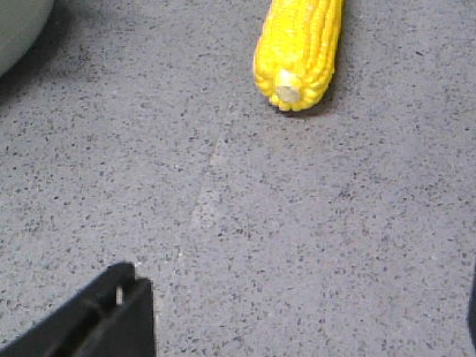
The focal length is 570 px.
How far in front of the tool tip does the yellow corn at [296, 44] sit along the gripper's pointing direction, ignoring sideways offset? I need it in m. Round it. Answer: ~0.25m
